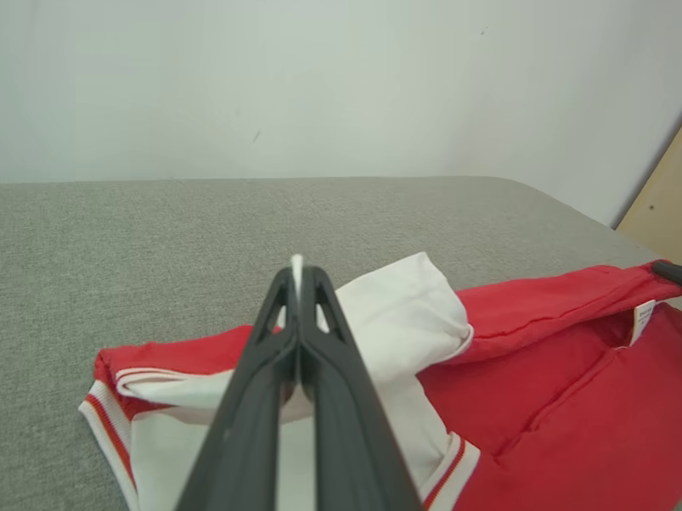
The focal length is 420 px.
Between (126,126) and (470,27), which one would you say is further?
(470,27)

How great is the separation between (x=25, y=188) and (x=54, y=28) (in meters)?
0.209

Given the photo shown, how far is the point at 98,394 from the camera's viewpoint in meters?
0.168

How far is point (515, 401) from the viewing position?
0.833ft

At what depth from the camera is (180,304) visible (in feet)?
0.782

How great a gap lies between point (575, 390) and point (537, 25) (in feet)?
1.950

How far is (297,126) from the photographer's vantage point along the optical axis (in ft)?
2.045

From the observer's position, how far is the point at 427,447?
18.7 centimetres

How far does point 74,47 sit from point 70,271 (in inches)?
12.97

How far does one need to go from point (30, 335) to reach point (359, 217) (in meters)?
0.299

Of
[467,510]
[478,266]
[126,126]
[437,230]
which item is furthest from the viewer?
[126,126]

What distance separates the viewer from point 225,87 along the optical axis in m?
0.535

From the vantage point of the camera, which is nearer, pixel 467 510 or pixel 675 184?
pixel 467 510

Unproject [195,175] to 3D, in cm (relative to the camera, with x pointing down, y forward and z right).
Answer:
(-11.6, 56.9, -20.7)

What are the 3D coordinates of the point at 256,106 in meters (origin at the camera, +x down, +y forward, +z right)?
(-0.211, 0.573, -0.119)

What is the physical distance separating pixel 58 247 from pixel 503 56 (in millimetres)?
676

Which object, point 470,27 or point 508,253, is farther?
point 470,27

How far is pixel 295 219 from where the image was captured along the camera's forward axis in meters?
0.379

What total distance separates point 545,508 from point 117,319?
23.6 centimetres

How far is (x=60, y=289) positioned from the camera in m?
0.219

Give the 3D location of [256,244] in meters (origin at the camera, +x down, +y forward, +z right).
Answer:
(-0.009, 0.321, -0.067)

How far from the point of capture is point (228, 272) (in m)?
0.278

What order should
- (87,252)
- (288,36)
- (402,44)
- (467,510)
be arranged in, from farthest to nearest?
(402,44)
(288,36)
(87,252)
(467,510)
